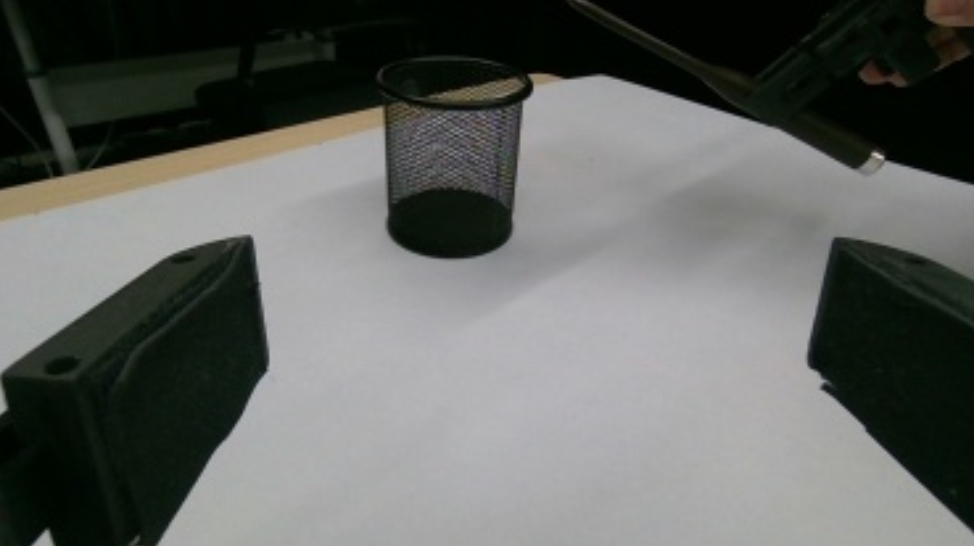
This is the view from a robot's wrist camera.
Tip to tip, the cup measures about 12.8 centimeters.
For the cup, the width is 7.5 centimeters.
